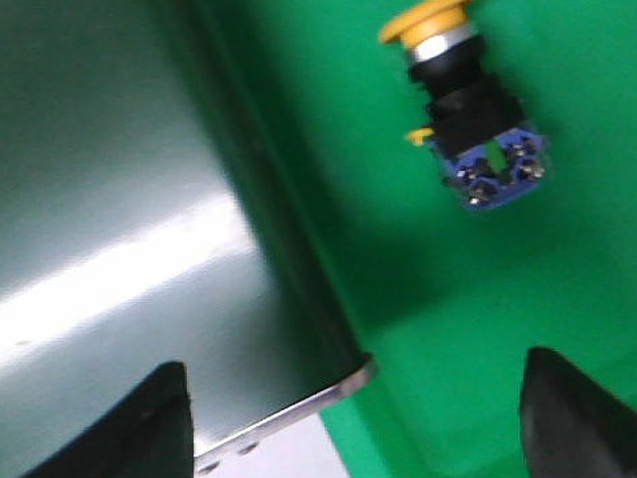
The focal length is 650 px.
The z-distance from the camera to the button at pixel x=469, y=100 is 22.6 centimetres.
The depth of pixel x=516, y=450 is 25.8 centimetres.
The depth of pixel x=397, y=99 is 25.4 centimetres.
The 3D distance between pixel x=207, y=239 and the button at pixel x=469, y=100 comes to 10.2 centimetres.
